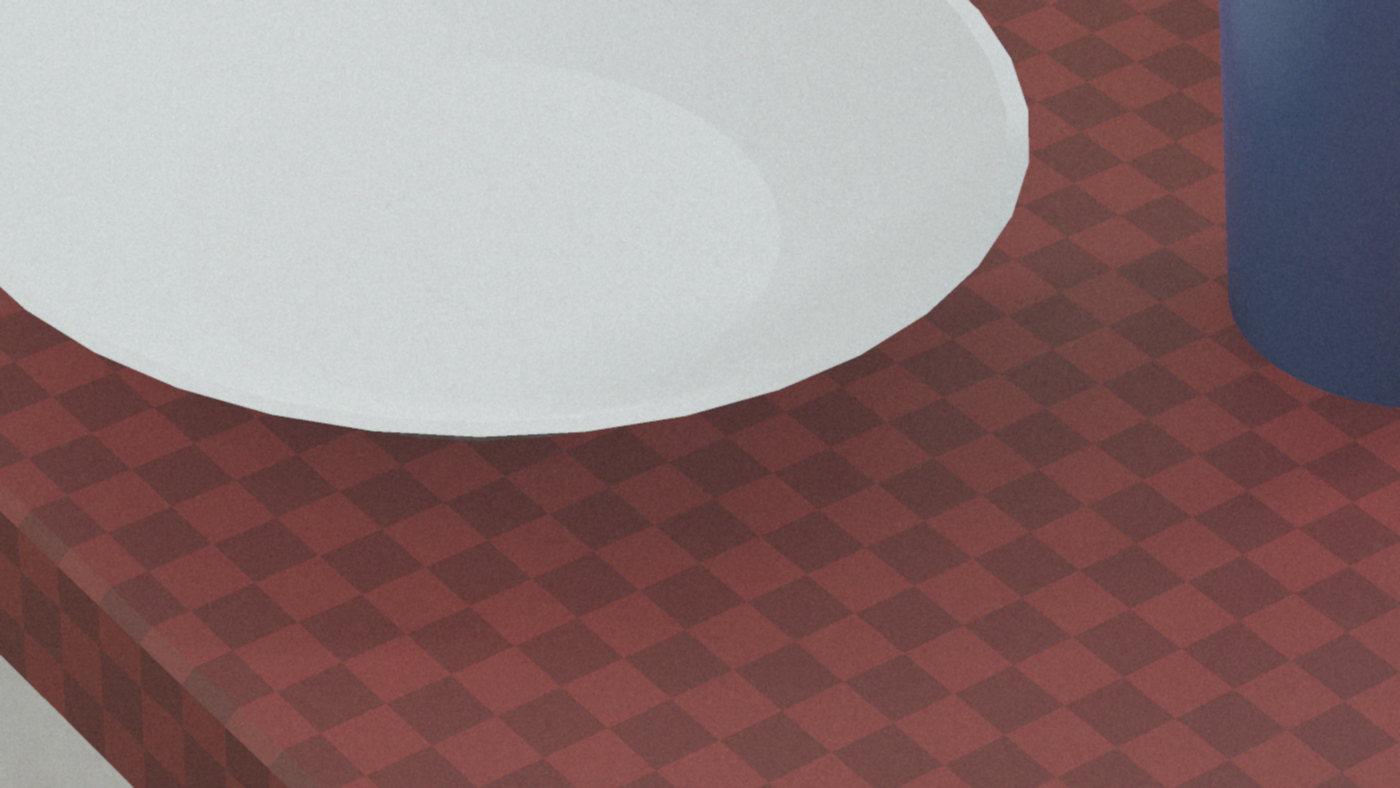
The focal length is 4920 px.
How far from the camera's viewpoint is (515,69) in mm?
727

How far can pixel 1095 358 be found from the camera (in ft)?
2.23

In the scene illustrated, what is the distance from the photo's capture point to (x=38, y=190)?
2.224 feet

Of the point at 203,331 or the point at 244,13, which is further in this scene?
the point at 244,13

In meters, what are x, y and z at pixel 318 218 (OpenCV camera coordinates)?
(-0.054, -0.025, 0.694)

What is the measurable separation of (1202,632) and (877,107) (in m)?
0.11

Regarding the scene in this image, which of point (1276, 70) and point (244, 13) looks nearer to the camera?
point (1276, 70)

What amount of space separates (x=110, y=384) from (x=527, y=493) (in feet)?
0.20

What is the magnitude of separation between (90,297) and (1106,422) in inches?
5.42

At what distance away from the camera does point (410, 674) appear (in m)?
0.62

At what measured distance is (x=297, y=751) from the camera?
0.61 m

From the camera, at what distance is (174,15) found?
718mm

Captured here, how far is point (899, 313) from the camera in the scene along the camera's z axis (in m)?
0.65

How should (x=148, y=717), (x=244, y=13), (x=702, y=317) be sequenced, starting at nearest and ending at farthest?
(x=148, y=717) → (x=702, y=317) → (x=244, y=13)

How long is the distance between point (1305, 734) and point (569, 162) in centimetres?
15.2

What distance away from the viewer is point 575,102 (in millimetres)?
720

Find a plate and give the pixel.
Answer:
(497, 196)

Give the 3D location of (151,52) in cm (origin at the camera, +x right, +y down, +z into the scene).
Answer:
(-7.9, -4.9, 71.3)
